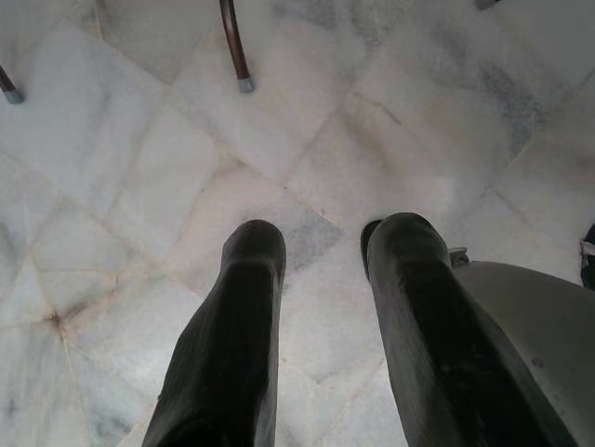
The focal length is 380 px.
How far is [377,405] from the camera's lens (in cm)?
63.4

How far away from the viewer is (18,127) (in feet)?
2.322

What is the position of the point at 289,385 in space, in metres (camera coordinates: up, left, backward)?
(-0.274, 0.020, -0.654)

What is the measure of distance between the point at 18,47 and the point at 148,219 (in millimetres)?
397

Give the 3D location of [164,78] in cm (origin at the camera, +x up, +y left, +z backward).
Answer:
(24.6, 23.4, -65.9)

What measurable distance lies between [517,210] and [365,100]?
29.2cm

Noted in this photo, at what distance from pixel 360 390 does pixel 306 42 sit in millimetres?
574

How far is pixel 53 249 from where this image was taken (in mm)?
705

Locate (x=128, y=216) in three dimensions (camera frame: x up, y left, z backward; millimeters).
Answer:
(11, 303, -679)

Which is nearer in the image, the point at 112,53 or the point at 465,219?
the point at 465,219

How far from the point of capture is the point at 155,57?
66.0 cm

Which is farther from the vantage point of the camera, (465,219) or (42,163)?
(42,163)

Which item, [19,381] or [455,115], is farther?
[19,381]

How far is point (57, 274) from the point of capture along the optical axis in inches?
27.81

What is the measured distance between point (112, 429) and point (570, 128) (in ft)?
3.014

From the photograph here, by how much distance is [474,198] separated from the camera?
1.982ft

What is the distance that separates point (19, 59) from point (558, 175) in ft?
3.074

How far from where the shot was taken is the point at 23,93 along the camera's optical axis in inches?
27.66

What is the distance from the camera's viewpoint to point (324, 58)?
0.622 metres

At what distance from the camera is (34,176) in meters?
0.706

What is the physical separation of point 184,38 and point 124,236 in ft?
1.162
